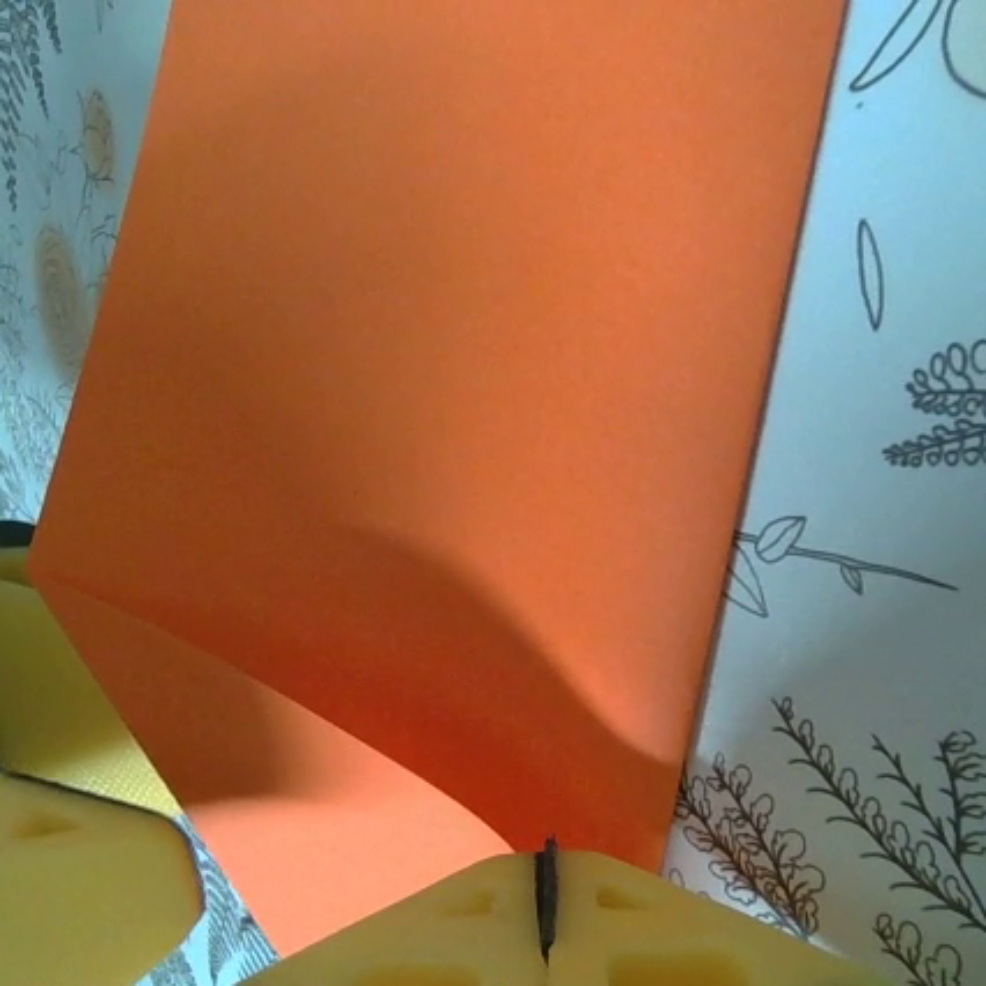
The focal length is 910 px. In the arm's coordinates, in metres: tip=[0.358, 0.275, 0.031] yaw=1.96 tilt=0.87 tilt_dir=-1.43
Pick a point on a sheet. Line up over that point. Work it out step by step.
Sheet: at (459, 417)
Spot straight below the gripper: (647, 842)
Error right in the picture ≈ -0.021 m
Error up in the picture ≈ 0.048 m
Picture right, in the arm's axes = (cos(yaw), sin(yaw)) = (cos(1.96), sin(1.96)) = (-0.379, 0.925)
Picture up, in the arm's axes = (-sin(yaw), cos(yaw)) = (-0.925, -0.379)
Move = error right × picture right + error up × picture up = -0.021 × (-0.379, 0.925) + 0.048 × (-0.925, -0.379) = (-0.036, -0.038) m
Target = tip + move = (0.358, 0.275) + (-0.036, -0.038) = (0.322, 0.237) m
Distance to move = √((-0.036)² + (-0.038)²) = 0.052 m
Lined up to begin with (within 0.02 m)? 0.052 ≥ 0.02, so no
